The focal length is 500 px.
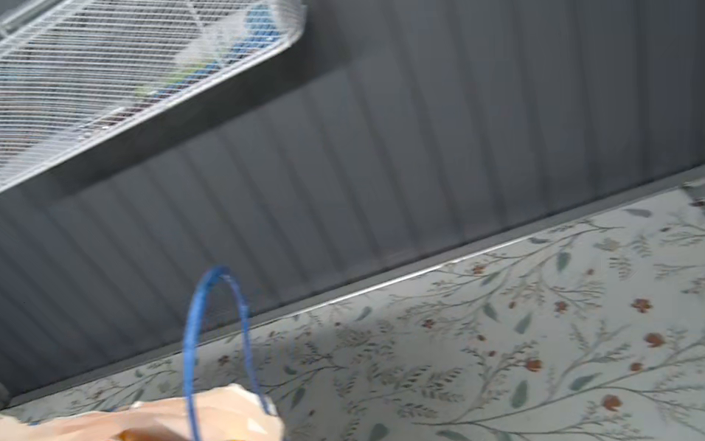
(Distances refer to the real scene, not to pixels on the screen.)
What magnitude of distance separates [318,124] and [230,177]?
0.437 ft

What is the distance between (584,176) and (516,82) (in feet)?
0.516

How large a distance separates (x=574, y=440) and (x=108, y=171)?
1.922 feet

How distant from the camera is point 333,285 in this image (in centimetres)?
74.5

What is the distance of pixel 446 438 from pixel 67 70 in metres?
0.494

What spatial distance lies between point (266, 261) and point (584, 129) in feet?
1.417

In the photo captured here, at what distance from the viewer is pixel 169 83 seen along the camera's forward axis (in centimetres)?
42.5

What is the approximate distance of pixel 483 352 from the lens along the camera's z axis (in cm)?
54.9

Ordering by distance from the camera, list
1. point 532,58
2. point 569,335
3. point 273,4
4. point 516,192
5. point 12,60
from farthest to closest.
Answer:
1. point 516,192
2. point 532,58
3. point 569,335
4. point 12,60
5. point 273,4

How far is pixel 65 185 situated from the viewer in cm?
62.4

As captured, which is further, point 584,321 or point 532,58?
point 532,58

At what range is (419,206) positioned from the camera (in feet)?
2.200

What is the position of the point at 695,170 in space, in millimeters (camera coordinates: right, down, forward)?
(401, -53, 647)

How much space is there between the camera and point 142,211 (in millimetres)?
652

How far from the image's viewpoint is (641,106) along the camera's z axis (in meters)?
0.607

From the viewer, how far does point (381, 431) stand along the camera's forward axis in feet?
1.714

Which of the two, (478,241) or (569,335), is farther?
(478,241)

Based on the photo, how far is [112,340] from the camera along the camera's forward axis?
79.3cm

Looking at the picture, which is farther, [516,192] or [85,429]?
[516,192]

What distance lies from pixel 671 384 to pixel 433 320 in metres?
0.234

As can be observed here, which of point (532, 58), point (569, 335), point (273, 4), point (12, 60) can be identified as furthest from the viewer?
point (532, 58)

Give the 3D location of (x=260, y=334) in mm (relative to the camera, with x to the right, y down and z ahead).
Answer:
(-138, 156, 703)

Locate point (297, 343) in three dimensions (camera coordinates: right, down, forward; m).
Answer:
(-0.079, 0.157, 0.664)
